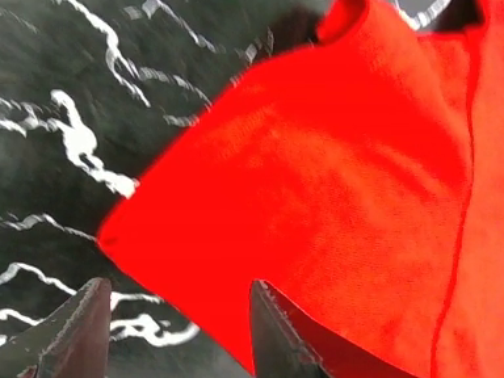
**Question:** What's the straight-line gap from fingertip to the red cloth at (395, 175)?
**Answer:** ~4.5 inches

